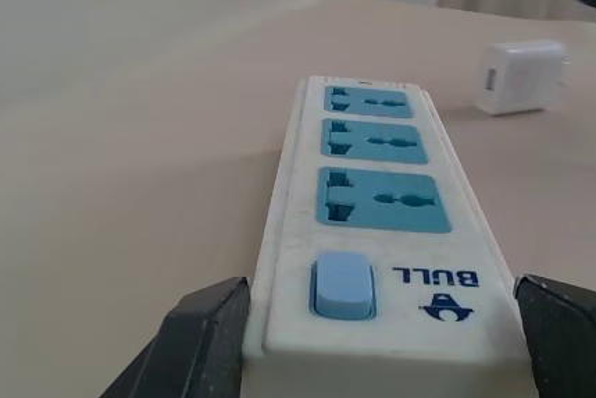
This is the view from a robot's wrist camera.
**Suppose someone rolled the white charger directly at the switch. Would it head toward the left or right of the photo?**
Left

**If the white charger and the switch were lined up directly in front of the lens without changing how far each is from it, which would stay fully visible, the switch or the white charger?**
The switch

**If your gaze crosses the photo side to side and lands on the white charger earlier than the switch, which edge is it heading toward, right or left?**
Left

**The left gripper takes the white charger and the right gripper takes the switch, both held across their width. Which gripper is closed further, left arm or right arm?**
Right arm

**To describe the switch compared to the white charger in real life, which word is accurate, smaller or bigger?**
Smaller

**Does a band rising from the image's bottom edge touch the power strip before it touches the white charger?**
Yes

